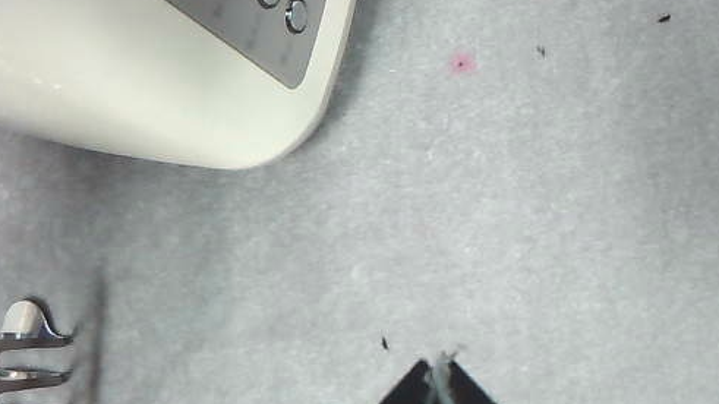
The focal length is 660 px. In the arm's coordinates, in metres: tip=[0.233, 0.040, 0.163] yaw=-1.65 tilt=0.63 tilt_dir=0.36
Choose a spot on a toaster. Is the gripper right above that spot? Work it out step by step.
Toaster: at (167, 28)
Going straight down, the gripper lands at: (548, 373)
Error right in the image ≈ -0.095 m
Error up in the image ≈ 0.100 m
Image right, in the arm's axes = (cos(yaw), sin(yaw)) = (cos(-1.65), sin(-1.65)) = (-0.079, -0.997)
Image up, in the arm's axes = (-sin(yaw), cos(yaw)) = (0.997, -0.079)
Move = error right × image right + error up × image up = -0.095 × (-0.079, -0.997) + 0.100 × (0.997, -0.079) = (0.107, 0.087) m
New position = tip + move = (0.233, 0.040) + (0.107, 0.087) = (0.340, 0.127) m
Distance to move = √(0.107² + 0.087²) = 0.138 m
Lined up (within 0.02 m)? 0.138 ≥ 0.02, so no
